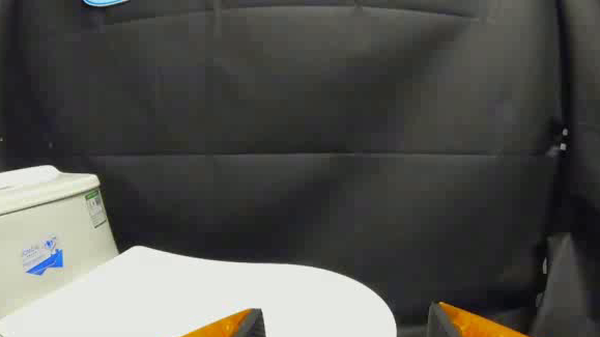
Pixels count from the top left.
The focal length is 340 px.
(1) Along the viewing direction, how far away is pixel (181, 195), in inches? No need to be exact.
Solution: 29 in from the camera.
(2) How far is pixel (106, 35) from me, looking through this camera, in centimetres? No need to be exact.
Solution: Around 71 cm.
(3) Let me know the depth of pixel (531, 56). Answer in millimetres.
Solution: Somewhere near 672 mm.
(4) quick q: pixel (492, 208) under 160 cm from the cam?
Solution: yes
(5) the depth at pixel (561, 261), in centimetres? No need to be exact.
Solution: Around 67 cm.
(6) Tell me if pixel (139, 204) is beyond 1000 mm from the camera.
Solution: no
